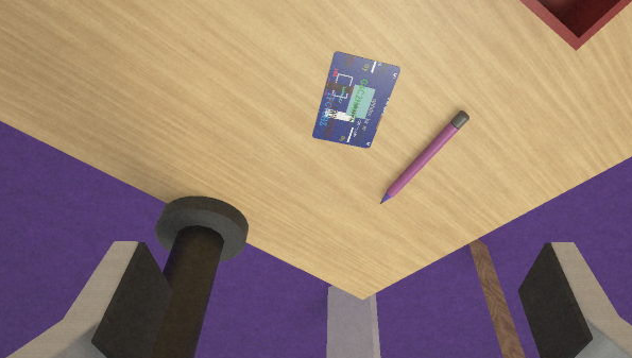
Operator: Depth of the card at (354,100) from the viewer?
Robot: Approx. 319 millimetres
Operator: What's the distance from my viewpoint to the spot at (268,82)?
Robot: Approx. 313 millimetres
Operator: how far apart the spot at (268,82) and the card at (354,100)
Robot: Approx. 70 millimetres
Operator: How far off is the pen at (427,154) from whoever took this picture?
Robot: Approx. 345 millimetres
